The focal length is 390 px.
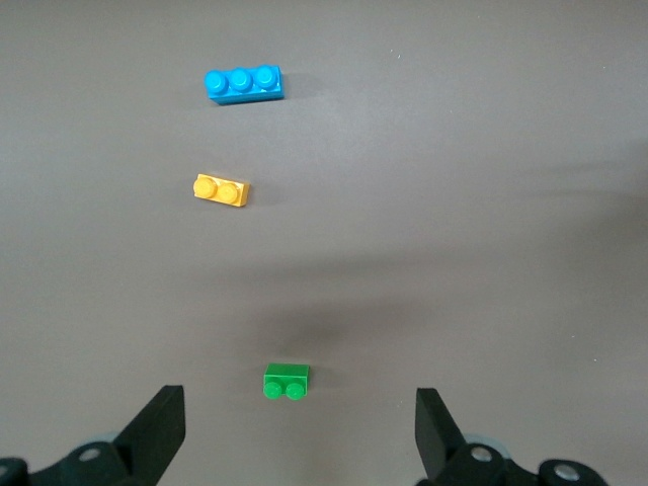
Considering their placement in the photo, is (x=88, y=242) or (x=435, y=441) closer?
(x=435, y=441)

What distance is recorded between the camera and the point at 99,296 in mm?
585

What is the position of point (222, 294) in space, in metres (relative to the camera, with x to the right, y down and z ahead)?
(-0.155, 0.069, 0.581)

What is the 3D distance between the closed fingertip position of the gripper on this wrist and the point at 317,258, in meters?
0.408

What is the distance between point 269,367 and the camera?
59.2 cm

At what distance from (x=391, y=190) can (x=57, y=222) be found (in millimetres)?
486

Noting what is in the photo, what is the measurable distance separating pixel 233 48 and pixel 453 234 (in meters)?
0.396

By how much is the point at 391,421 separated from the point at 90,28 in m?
0.709

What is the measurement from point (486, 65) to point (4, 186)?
0.696 m

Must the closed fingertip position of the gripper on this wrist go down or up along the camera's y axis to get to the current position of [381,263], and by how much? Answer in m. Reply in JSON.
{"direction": "up", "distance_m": 0.039}

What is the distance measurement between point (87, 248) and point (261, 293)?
0.264 metres

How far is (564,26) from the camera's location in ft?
1.677

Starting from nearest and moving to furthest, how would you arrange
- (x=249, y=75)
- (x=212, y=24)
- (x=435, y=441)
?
(x=435, y=441) → (x=249, y=75) → (x=212, y=24)

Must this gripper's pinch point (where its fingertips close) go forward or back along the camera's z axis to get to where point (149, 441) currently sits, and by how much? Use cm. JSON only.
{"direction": "back", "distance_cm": 3.7}

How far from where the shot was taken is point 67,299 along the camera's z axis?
587 millimetres

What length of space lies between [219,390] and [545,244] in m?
0.533

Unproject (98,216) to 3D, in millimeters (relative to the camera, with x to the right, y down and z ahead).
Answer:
(-331, -45, 565)

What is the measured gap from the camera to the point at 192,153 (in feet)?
1.797

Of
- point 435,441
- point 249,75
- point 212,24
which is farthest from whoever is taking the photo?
point 212,24

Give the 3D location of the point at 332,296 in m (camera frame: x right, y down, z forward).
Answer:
(0.008, 0.072, 0.578)

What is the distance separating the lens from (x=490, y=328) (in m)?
0.582

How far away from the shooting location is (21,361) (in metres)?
0.605

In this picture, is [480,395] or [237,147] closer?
[237,147]

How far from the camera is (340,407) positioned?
0.609 metres

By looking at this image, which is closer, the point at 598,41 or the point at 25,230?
the point at 598,41

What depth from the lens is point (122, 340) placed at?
1.957 ft

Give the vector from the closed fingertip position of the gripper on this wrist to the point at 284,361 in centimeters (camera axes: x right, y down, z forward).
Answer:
(-5.5, 11.2, 43.3)
